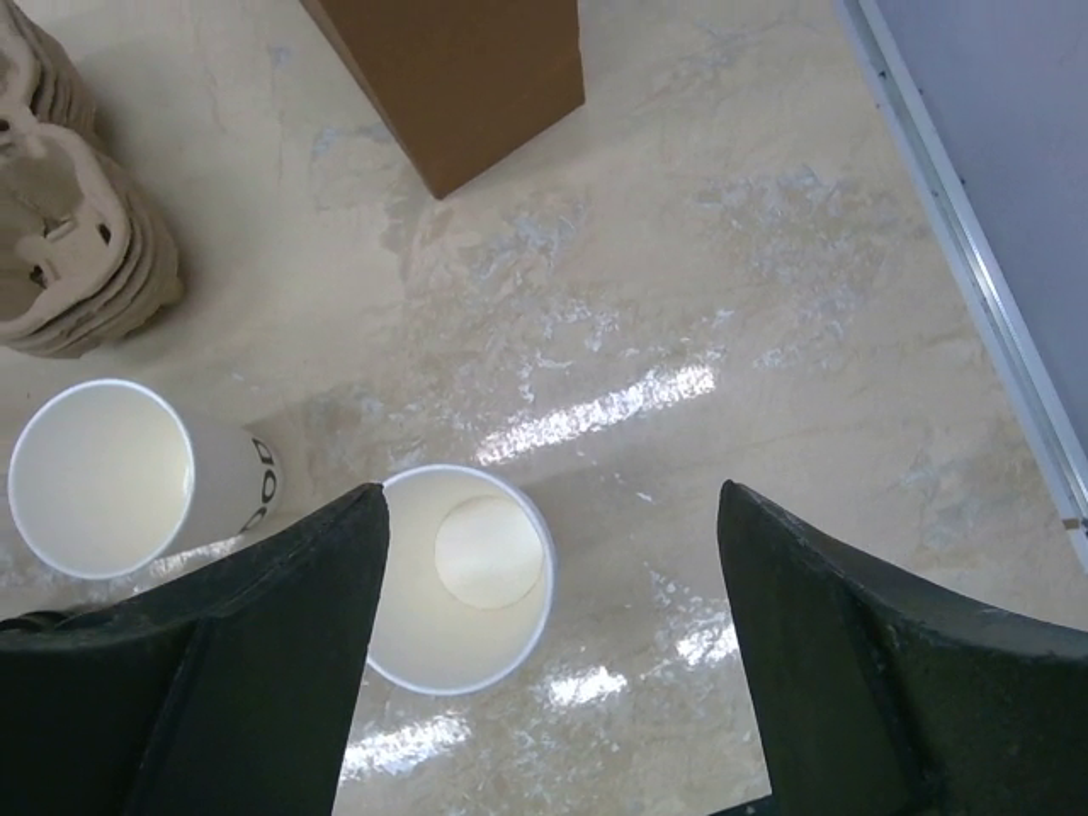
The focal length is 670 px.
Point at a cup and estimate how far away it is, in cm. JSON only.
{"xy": [123, 476], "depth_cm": 34.5}
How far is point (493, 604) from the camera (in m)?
0.381
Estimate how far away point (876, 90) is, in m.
0.399
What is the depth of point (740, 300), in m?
0.390
